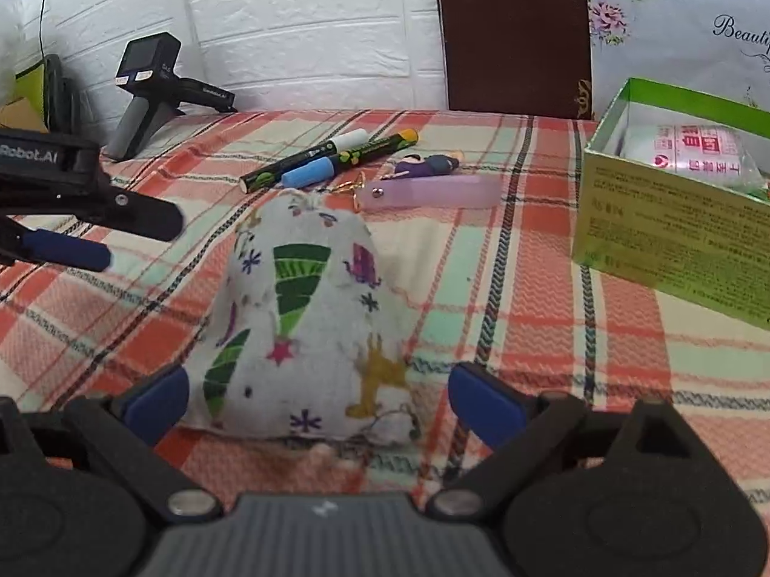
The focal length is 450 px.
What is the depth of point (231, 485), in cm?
15.2
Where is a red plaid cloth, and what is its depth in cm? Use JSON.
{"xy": [489, 285], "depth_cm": 22.2}
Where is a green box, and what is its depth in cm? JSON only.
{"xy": [687, 244], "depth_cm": 16.9}
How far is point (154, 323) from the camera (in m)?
0.245
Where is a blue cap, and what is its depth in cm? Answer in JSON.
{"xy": [317, 170], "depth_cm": 35.8}
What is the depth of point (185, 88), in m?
0.546
